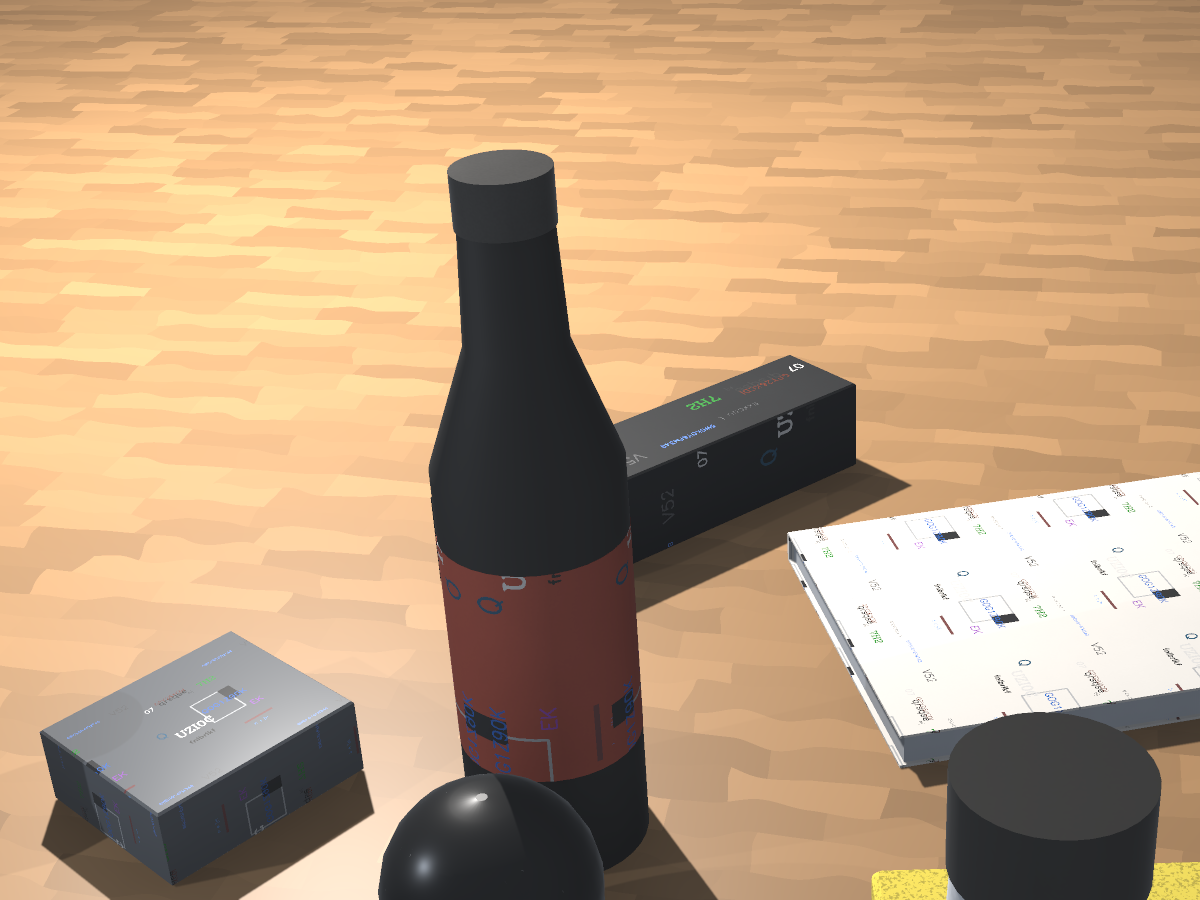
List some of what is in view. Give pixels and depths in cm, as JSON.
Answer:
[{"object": "box", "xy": [202, 754], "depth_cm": 62.7}]

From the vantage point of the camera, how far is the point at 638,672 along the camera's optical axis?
597mm

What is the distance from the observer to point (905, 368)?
926mm

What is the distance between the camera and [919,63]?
1.387m

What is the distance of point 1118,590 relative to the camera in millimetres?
711

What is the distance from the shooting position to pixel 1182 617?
2.271 feet

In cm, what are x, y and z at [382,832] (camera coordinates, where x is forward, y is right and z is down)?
(63.2, -7.3, 12.9)

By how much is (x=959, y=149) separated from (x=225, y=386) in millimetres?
519

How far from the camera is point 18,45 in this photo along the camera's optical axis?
160.0 cm

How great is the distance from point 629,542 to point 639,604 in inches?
7.02

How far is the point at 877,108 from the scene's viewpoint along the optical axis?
51.09 inches

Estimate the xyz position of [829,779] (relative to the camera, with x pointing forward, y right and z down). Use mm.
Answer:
(642, 79, 113)

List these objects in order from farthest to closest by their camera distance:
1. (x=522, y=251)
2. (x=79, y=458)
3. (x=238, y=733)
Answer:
1. (x=79, y=458)
2. (x=238, y=733)
3. (x=522, y=251)

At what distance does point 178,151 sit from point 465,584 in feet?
2.721

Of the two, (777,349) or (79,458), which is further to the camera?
(777,349)

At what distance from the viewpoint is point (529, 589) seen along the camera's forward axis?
1.815 ft

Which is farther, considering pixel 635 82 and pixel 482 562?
pixel 635 82

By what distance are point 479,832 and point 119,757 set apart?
0.533 feet
